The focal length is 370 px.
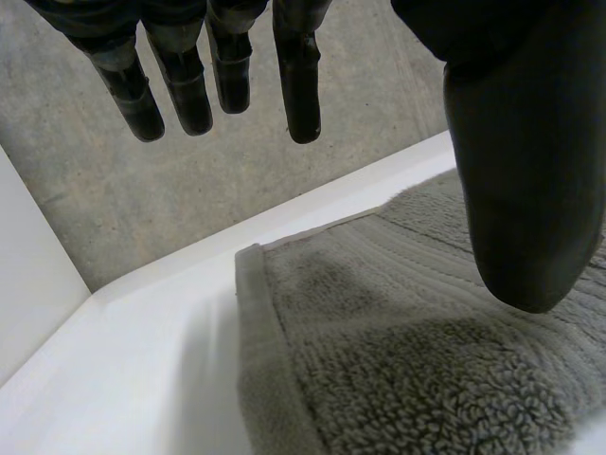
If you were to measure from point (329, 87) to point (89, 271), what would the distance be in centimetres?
44.4

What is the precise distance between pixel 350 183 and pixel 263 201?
0.137 meters

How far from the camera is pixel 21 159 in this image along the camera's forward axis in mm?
492

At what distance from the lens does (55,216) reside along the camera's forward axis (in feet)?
1.684

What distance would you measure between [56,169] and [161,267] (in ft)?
0.658

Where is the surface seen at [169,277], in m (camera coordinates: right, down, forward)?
(-0.156, 0.054, 0.431)

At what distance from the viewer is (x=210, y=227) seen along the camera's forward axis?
22.00 inches

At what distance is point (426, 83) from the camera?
0.589 m

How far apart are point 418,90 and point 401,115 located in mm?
47

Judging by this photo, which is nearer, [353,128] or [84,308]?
[84,308]

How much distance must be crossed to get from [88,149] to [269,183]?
9.98 inches

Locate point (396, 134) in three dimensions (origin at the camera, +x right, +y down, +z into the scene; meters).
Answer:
(0.148, -0.154, 0.593)

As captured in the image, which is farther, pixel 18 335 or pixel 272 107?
pixel 272 107

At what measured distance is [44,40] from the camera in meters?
0.473

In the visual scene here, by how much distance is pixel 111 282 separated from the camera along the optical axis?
54.3cm

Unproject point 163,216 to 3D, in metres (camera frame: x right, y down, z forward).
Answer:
(-0.206, -0.021, 0.543)

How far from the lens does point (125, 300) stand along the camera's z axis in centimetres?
41.2

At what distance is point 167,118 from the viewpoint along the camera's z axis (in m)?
0.519

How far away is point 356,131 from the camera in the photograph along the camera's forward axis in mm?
579

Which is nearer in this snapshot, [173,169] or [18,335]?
[18,335]

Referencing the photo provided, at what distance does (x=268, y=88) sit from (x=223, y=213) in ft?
0.640
